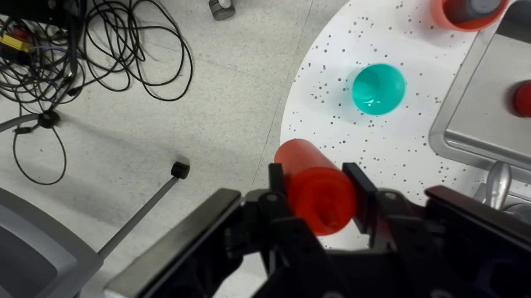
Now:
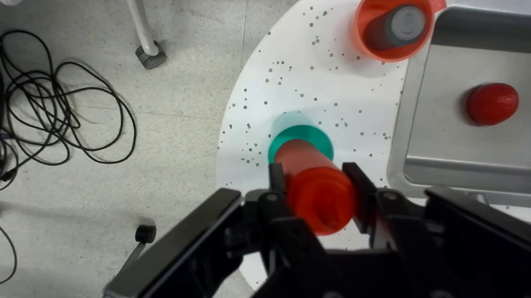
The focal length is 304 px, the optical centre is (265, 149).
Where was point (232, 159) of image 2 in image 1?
[302, 93]
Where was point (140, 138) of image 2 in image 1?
[194, 83]
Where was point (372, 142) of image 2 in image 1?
[424, 103]
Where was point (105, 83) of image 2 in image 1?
[174, 26]
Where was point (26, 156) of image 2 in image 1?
[92, 78]
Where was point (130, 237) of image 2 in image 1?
[166, 170]
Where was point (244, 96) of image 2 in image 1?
[327, 41]
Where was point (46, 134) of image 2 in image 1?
[113, 61]
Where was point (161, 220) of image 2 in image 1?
[196, 162]
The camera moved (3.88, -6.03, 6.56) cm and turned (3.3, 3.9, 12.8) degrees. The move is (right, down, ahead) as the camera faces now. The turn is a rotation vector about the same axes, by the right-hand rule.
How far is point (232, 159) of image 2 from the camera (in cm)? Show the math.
Match in image 1: (302, 93)
Lens distortion: small
Corrected for the turn = (302, 93) rotated by (-3.3, -3.9, -12.8) degrees = (270, 107)
Parallax in y = 107 − 159 = -52 px
Pixels from centre = 107 − 149 = -42 px
Depth = (focal length × move down − pixels from centre × move ahead) / parallax = (304 × (-6.03) − (-42) × 6.56) / (-52) = (-1833.12 − (-275.52)) / (-52) = -1557.6 / (-52) = 30.0 cm
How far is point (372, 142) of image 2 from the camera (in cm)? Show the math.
Match in image 1: (424, 103)
Lens distortion: small
Corrected for the turn = (424, 103) rotated by (-3.3, -3.9, -12.8) degrees = (386, 91)
Parallax in y = 91 − 142 = -51 px
Pixels from centre = 91 − 149 = -58 px
Depth = (focal length × move down − pixels from centre × move ahead) / parallax = (304 × (-6.03) − (-58) × 6.56) / (-51) = (-1833.12 − (-380.48)) / (-51) = -1452.64 / (-51) = 28.5 cm
